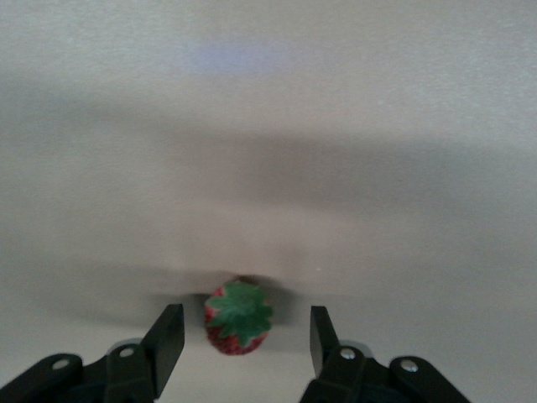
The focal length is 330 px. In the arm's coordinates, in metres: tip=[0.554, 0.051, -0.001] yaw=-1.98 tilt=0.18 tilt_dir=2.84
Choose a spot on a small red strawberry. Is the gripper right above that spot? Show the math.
Small red strawberry: at (237, 311)
Going straight down, the gripper lands at: (249, 321)
Offset right in the image ≈ -0.004 m
Offset up in the image ≈ 0.016 m
Image right, in the arm's axes = (cos(yaw), sin(yaw)) = (cos(-1.98), sin(-1.98)) = (-0.398, -0.917)
Image up, in the arm's axes = (-sin(yaw), cos(yaw)) = (0.917, -0.398)
Move = offset right · image right + offset up · image up = -0.004 · (-0.398, -0.917) + 0.016 · (0.917, -0.398) = (0.016, -0.003) m
New position = tip + move = (0.554, 0.051) + (0.016, -0.003) = (0.570, 0.048) m
Length of the move = √(0.016² + (-0.003)²) = 0.016 m
Lined up (within 0.02 m)? 0.016 < 0.02, so yes
